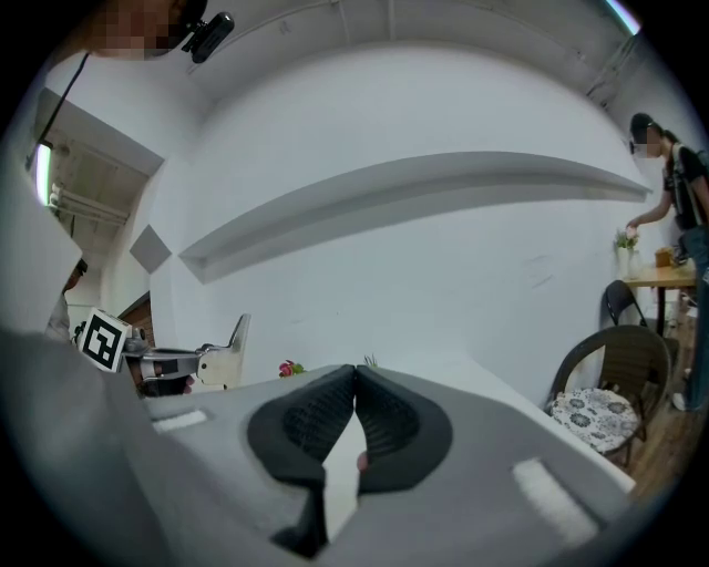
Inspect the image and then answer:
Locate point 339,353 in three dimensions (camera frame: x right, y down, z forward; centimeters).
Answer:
(-6.5, 27.6, 61.2)

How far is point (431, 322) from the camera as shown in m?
0.568

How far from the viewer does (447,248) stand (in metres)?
0.577

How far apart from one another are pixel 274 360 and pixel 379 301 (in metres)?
0.525

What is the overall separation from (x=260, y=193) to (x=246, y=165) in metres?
0.227

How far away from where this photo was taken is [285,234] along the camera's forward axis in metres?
0.684

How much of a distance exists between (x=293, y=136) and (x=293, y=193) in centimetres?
30.9

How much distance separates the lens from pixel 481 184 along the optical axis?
1.858 feet

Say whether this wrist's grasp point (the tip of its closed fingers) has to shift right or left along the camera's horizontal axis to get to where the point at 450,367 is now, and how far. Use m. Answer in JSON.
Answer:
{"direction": "right", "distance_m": 0.345}

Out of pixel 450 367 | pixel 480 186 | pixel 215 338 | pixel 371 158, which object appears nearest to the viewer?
pixel 371 158

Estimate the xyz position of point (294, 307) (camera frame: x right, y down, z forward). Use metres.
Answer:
(-0.254, 0.103, 0.654)

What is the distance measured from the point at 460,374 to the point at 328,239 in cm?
68.0

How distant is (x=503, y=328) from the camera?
51.8cm

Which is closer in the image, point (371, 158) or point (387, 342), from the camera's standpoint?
point (371, 158)

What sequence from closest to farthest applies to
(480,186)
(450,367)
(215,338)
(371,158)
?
(371,158) → (450,367) → (480,186) → (215,338)

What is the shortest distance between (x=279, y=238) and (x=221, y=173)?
0.494 m

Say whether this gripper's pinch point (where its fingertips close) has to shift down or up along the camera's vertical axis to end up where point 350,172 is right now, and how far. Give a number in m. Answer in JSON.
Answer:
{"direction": "up", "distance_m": 0.414}

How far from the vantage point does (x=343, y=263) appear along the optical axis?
0.634 metres

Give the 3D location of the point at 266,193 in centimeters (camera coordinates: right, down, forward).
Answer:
(-33.4, -33.1, 53.6)

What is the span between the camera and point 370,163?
1.571ft

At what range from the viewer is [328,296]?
0.634 meters

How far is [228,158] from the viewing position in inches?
24.13

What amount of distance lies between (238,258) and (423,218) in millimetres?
856

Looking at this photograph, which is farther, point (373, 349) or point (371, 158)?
point (373, 349)

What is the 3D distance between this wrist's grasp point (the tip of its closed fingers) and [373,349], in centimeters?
53.0

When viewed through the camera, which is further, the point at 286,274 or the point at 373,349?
the point at 286,274

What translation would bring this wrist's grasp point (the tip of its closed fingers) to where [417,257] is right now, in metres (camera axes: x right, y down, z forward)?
(0.230, -0.144, 0.486)
